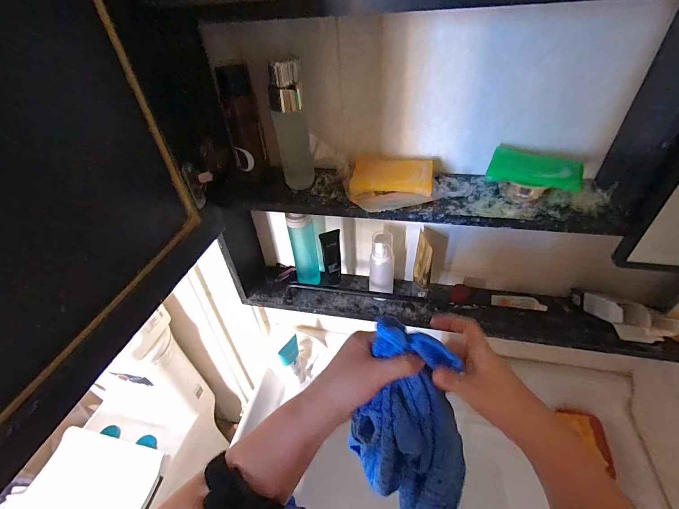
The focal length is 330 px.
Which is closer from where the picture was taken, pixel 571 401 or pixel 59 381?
pixel 59 381

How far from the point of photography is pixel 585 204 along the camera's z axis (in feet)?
1.374

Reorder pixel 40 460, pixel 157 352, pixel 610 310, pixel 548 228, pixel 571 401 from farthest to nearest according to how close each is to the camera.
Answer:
pixel 40 460
pixel 157 352
pixel 571 401
pixel 610 310
pixel 548 228

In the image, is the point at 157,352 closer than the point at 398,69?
No

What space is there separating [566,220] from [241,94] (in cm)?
43.9

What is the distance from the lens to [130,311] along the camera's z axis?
367mm

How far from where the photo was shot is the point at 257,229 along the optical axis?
25.56 inches

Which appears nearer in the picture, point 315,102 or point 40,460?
point 315,102

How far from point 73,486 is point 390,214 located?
48.67 inches

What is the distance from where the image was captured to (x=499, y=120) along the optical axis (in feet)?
1.460

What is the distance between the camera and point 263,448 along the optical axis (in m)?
0.301

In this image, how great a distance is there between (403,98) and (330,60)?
108 mm

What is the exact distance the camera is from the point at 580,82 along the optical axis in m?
0.393

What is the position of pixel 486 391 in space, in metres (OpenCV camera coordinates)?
(0.135, 0.126, 0.306)

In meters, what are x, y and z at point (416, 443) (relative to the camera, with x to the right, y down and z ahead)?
(0.080, 0.195, 0.344)

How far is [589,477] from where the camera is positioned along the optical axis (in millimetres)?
271

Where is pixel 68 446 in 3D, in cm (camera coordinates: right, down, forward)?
(-82.3, 58.2, 101.2)

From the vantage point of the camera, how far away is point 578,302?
557 millimetres

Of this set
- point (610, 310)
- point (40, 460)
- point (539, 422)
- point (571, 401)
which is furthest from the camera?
point (40, 460)

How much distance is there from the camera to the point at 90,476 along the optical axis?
39.31 inches

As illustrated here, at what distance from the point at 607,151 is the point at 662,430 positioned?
0.526 meters

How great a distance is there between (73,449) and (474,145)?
1359mm

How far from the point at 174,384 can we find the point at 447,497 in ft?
3.140
